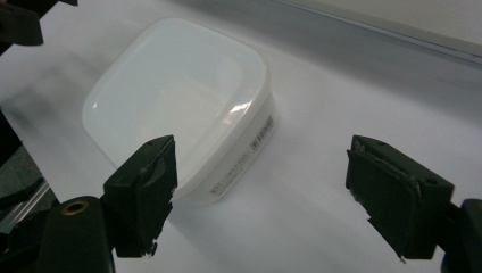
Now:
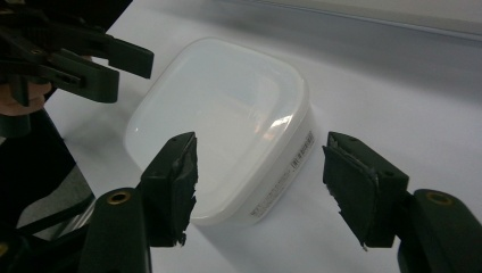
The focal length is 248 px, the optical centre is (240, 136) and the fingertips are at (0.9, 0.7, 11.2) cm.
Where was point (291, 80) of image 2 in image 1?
[254, 65]
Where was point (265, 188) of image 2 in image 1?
[224, 167]
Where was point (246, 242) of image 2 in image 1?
[205, 220]
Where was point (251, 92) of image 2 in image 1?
[215, 76]
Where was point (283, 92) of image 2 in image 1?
[246, 77]
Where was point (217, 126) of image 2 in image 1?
[180, 107]
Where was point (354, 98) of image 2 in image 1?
[312, 87]
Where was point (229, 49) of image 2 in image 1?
[195, 30]
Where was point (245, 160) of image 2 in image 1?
[205, 140]
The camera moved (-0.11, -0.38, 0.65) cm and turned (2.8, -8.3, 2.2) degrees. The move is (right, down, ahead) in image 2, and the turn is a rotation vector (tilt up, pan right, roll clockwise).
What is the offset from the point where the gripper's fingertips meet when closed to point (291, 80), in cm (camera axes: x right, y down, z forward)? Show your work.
Match in image 1: (254, 65)
Lens distortion: small
Corrected for the turn = (254, 65) rotated by (-2.8, 8.3, -2.2) degrees = (288, 76)
Shift in y = 76 - 80 = -4 px, too small to triangulate
Estimated depth ~ 14.4 cm
Right of the camera = (x - centre x) * depth / focal length = (291 - 240) * 14.4 / 248 = 3.0 cm
Down from the camera = (y - centre y) * depth / focal length = (80 - 136) * 14.4 / 248 = -3.3 cm
From the fingertips = (right, down, depth) - fingertips = (3.0, -3.3, 14.4) - (0.9, 0.7, 11.2) = (2.1, -4.0, 3.2) cm
Between the fingers? no
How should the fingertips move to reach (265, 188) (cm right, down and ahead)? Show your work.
Match in image 1: (224, 167)
Lens distortion: small
Corrected for the turn = (224, 167) rotated by (-2.8, 8.3, -2.2) degrees = (261, 179)
Shift in y = 179 - 188 = -9 px, too small to triangulate
Estimated depth ~ 15.7 cm
Right of the camera = (x - centre x) * depth / focal length = (265 - 240) * 15.7 / 248 = 1.6 cm
Down from the camera = (y - centre y) * depth / focal length = (188 - 136) * 15.7 / 248 = 3.3 cm
From the fingertips = (right, down, depth) - fingertips = (1.6, 3.3, 15.7) - (0.9, 0.7, 11.2) = (0.7, 2.6, 4.5) cm
Between the fingers? no
